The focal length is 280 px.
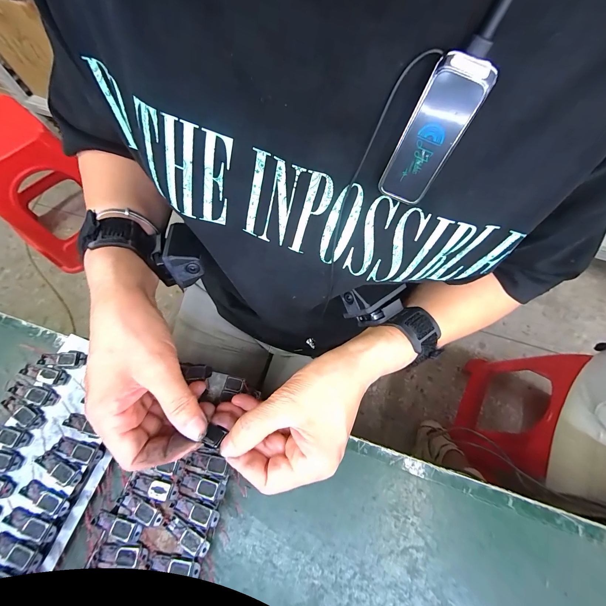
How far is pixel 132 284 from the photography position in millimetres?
204

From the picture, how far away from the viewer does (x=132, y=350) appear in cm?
18.7

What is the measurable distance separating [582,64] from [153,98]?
8.49 inches

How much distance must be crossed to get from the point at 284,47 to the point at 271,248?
0.388 feet

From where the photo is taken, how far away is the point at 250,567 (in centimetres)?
23.3

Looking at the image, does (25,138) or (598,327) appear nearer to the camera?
(25,138)

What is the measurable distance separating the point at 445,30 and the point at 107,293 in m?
0.237

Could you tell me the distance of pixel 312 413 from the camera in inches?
7.81

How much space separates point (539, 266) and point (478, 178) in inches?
5.90

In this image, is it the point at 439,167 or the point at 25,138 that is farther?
the point at 25,138

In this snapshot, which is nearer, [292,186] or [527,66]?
[527,66]

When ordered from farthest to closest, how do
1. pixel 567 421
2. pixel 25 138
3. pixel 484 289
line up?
1. pixel 25 138
2. pixel 567 421
3. pixel 484 289

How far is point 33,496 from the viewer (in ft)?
0.748

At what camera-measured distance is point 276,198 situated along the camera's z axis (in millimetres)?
195

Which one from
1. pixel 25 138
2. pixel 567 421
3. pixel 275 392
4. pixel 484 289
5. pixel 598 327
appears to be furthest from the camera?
pixel 598 327

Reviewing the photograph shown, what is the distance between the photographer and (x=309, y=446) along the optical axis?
19.2 cm

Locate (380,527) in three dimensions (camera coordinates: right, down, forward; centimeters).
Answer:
(6.7, 19.3, 24.3)

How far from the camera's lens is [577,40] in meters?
0.123

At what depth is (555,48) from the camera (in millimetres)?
125

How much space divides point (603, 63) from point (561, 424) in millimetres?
617

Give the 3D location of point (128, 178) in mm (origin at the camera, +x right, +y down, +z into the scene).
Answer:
(-160, -114, 260)

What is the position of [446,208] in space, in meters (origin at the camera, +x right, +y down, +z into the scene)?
(0.086, -0.056, 0.169)

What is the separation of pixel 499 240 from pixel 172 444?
26.7cm
